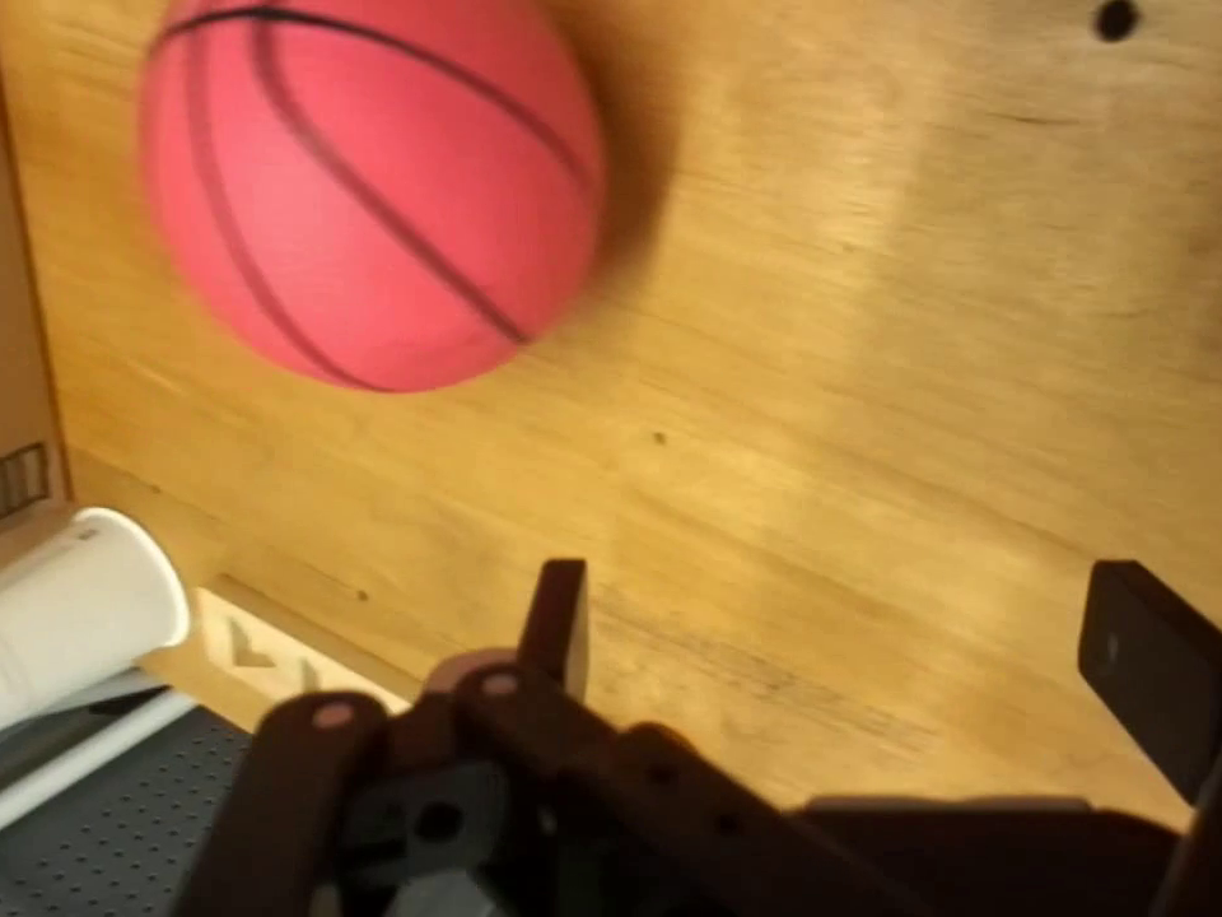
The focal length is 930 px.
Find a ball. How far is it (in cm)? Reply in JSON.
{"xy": [373, 138], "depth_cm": 21.7}
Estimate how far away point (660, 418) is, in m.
0.324
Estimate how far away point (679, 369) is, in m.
0.312
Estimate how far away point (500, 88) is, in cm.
22.5
